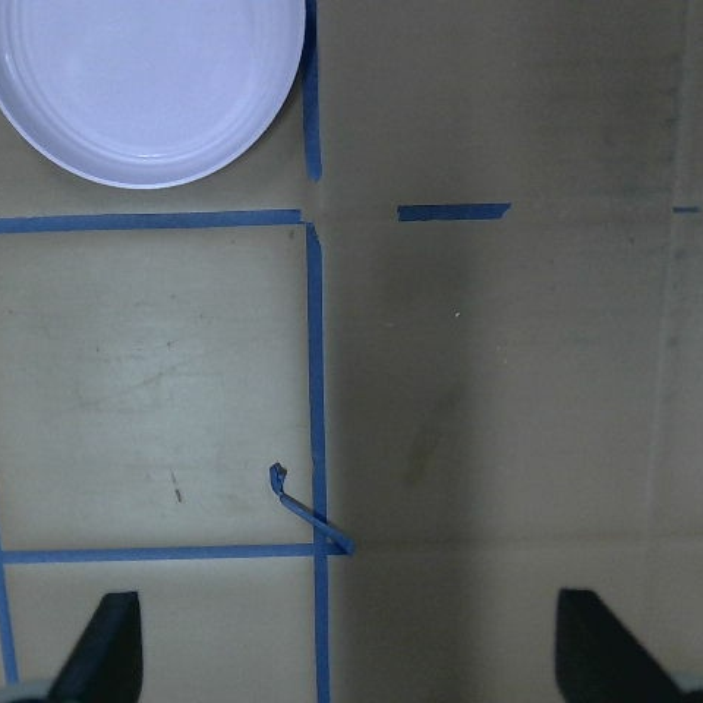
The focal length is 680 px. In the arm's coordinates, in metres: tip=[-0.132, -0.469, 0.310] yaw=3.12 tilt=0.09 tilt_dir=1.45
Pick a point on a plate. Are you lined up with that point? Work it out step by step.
Plate: pixel (141, 94)
Where the gripper would land: (321, 349)
Offset right in the image ≈ -0.113 m
Offset up in the image ≈ 0.167 m
Image right, in the arm's axes = (cos(yaw), sin(yaw)) = (cos(3.12), sin(3.12)) = (-1.000, 0.022)
Image up, in the arm's axes = (-sin(yaw), cos(yaw)) = (-0.022, -1.000)
Move = offset right × image right + offset up × image up = -0.113 × (-1.000, 0.022) + 0.167 × (-0.022, -1.000) = (0.109, -0.169) m
Goal = tip + move = (-0.132, -0.469) + (0.109, -0.169) = (-0.023, -0.638) m
Length of the move = √(0.109² + (-0.169)²) = 0.201 m
Lined up (within 0.02 m)? 0.201 ≥ 0.02, so no
